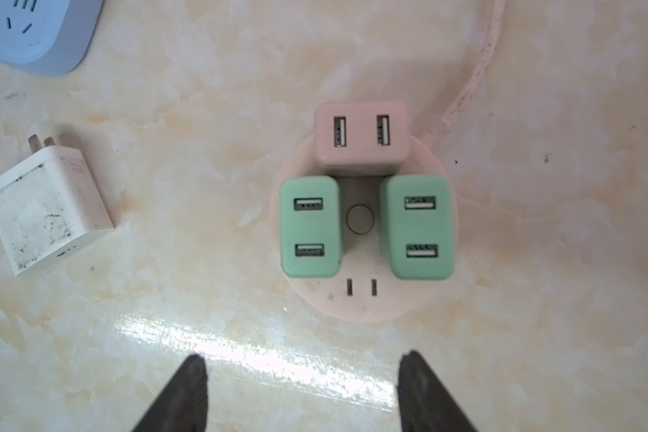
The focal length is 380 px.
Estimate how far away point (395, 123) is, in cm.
15.8
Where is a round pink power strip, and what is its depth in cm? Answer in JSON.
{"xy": [357, 305], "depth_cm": 19.8}
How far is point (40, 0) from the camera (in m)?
0.234
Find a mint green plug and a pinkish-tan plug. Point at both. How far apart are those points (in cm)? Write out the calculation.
Mint green plug: pixel (309, 225), depth ≈ 16.0 cm
Pinkish-tan plug: pixel (363, 132), depth ≈ 15.9 cm
Offset across the image ≈ 4.3 cm
Depth offset = 16.0 − 15.9 = 0.1 cm
Straight-line distance = √(offset across the image² + depth offset²) = √(4.3² + 0.1²) = 4.3 cm
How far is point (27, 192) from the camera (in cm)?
22.4
